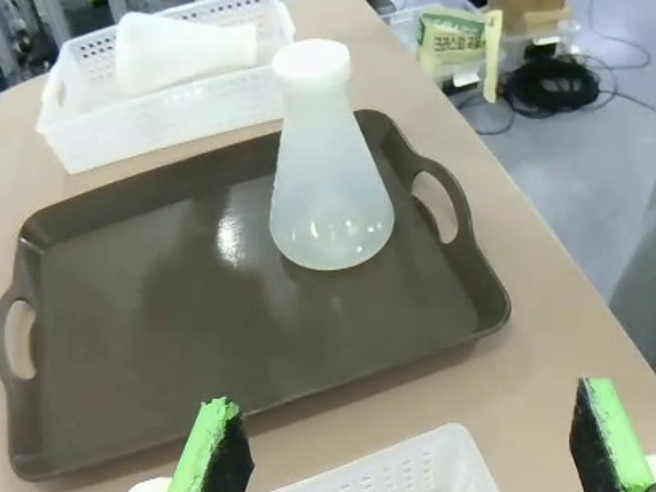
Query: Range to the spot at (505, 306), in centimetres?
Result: About 40.0 cm
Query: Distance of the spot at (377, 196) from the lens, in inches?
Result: About 18.1 in
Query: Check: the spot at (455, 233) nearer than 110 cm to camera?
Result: Yes
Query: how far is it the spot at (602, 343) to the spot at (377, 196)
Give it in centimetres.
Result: About 20.9 cm
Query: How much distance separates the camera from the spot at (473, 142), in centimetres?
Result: About 56.1 cm
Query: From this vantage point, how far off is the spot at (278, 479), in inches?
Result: About 14.4 in
